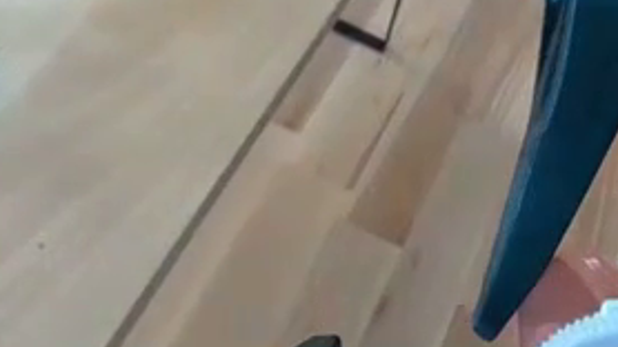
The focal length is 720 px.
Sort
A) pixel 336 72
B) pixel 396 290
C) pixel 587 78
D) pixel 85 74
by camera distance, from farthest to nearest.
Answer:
1. pixel 336 72
2. pixel 396 290
3. pixel 85 74
4. pixel 587 78

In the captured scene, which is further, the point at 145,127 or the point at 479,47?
the point at 479,47

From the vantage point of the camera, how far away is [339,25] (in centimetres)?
52.4

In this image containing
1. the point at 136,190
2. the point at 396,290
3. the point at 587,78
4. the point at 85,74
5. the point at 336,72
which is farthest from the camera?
the point at 336,72

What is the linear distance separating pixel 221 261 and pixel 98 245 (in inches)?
6.43

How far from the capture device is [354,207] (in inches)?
17.58

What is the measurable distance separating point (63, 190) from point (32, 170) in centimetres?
1.3

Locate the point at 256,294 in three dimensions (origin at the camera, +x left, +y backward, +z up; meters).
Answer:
(0.028, -0.411, -0.068)

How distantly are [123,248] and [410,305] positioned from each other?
0.202m

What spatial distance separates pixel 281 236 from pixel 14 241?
0.628 ft

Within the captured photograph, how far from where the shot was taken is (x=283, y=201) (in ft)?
1.461

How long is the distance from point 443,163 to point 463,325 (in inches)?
4.46

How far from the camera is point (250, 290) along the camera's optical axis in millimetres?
412

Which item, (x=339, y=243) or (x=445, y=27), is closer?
(x=339, y=243)

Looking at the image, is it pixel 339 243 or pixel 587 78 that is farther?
pixel 339 243

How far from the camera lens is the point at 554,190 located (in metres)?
0.112

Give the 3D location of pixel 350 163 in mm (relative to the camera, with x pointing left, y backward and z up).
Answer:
(-27, -463, 6)

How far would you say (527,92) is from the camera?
51.1 cm

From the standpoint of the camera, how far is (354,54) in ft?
1.683

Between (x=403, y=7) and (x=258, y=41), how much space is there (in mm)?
252

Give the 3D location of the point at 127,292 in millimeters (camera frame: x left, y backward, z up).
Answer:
(59, -252, -40)

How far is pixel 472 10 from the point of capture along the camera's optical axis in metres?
0.549

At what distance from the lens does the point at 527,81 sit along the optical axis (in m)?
0.517
